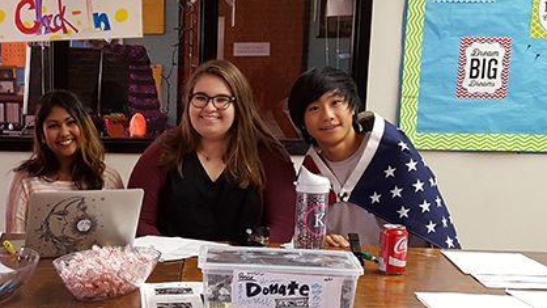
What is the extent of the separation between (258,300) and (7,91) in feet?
7.52

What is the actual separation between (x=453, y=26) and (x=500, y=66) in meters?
0.25

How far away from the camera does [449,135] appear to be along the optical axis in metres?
3.43

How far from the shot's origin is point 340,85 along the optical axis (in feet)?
7.61

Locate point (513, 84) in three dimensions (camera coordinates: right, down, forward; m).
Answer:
(0.96, -0.28, 3.42)

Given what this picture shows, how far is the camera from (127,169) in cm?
341

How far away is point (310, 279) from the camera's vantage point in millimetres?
1502

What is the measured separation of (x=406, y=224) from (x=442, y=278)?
44 cm

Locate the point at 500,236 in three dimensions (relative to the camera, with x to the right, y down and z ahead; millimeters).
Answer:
(955, 358, 3521)

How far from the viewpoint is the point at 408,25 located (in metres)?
3.37

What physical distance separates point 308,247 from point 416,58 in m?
1.67

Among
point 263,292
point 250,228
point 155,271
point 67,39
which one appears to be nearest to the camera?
point 263,292

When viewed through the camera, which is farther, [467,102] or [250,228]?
[467,102]

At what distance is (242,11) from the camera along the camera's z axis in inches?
136

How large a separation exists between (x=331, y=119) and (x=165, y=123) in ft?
4.46

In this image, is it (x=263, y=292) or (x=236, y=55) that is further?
(x=236, y=55)

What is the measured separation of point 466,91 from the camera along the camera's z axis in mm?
3416

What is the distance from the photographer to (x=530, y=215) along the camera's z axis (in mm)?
3517

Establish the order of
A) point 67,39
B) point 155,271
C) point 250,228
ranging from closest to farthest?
point 155,271 < point 250,228 < point 67,39

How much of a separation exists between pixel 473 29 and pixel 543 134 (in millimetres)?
525

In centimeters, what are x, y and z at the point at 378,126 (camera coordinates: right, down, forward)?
(30, -8, 238)

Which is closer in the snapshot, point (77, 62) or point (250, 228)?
point (250, 228)

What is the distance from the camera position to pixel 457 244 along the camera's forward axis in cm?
236
